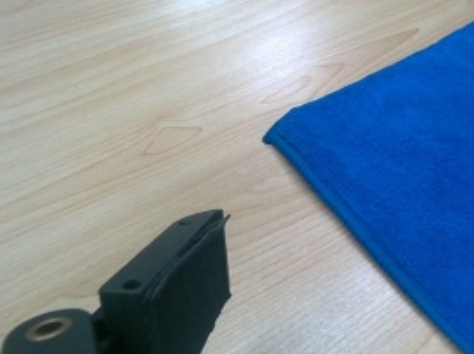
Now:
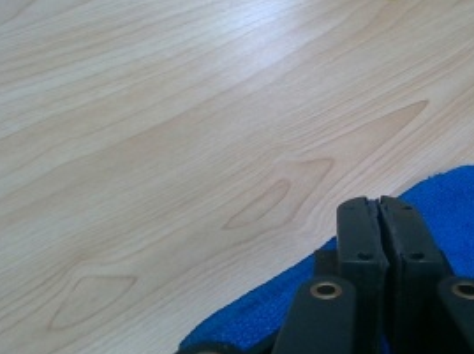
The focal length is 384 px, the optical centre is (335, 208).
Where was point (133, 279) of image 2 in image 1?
[199, 129]
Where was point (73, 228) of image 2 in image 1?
[156, 101]
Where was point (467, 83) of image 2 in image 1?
[452, 18]
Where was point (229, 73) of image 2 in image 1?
[263, 13]
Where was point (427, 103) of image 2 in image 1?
[418, 30]
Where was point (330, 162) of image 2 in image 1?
[341, 66]
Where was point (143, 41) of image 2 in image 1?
out of view
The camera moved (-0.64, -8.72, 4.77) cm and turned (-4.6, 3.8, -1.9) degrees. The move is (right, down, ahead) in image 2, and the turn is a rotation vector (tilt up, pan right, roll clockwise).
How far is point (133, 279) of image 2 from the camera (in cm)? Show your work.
In image 1: (199, 129)
Lens distortion: small
Without the rotation = (199, 129) rotated by (4.6, -3.8, 1.9) degrees = (170, 89)
Parallax in y = 89 − 279 = -190 px
Pixels from centre = 89 − 208 = -119 px
Depth = (focal length × move down − pixels from centre × move ahead) / parallax = (384 × (-8.72) − (-119) × 4.77) / (-190) = (-3348.48 − (-567.63)) / (-190) = -2780.85 / (-190) = 14.6 cm
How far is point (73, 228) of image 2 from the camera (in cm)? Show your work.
In image 1: (156, 101)
Lens distortion: small
Without the rotation = (156, 101) rotated by (4.6, -3.8, 1.9) degrees = (123, 56)
Parallax in y = 56 − 228 = -172 px
Pixels from centre = 56 − 208 = -152 px
Depth = (focal length × move down − pixels from centre × move ahead) / parallax = (384 × (-8.72) − (-152) × 4.77) / (-172) = (-3348.48 − (-725.04)) / (-172) = -2623.44 / (-172) = 15.3 cm
